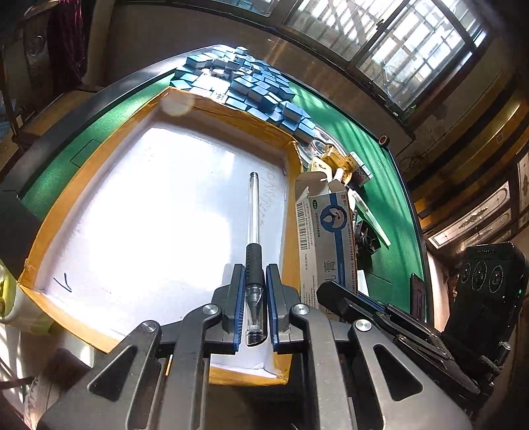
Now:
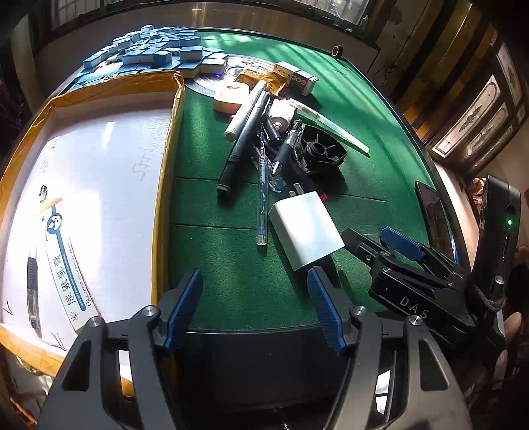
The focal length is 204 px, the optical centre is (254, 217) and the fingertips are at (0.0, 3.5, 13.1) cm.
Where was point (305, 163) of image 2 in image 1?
[357, 247]
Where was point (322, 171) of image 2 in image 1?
[362, 254]
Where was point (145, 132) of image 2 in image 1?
[260, 182]
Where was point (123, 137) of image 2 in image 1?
[241, 176]
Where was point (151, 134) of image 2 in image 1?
[265, 186]
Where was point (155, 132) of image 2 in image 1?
[268, 186]
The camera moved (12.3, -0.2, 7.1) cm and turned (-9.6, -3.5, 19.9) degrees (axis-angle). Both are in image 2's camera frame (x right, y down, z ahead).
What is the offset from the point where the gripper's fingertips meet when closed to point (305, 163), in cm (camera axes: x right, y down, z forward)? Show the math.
Match in image 1: (357, 247)
Lens distortion: too large to triangulate
Estimated depth ≈ 20.7 cm
Right of the camera ≈ 5.4 cm
Down from the camera ≈ -5.7 cm
From the fingertips = (right, down, depth) - fingertips = (5.4, -5.7, 20.7) - (0.0, 3.5, 13.1) = (5.4, -9.2, 7.6) cm
Between the fingers? no
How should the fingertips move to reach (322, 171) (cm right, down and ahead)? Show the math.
Match in image 1: (362, 254)
Lens distortion: too large to triangulate
Estimated depth ≈ 21.1 cm
Right of the camera ≈ 7.5 cm
Down from the camera ≈ -5.0 cm
From the fingertips = (right, down, depth) - fingertips = (7.5, -5.0, 21.1) - (0.0, 3.5, 13.1) = (7.5, -8.5, 8.0) cm
Between the fingers? no
